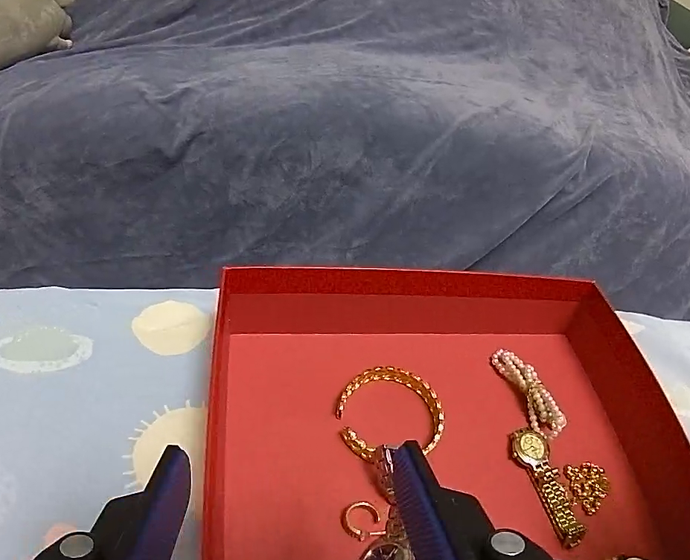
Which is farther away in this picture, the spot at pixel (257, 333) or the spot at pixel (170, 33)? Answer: spot at pixel (170, 33)
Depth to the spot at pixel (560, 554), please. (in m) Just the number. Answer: 0.181
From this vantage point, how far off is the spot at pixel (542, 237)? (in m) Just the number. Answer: 0.770
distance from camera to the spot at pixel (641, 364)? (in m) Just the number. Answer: 0.230
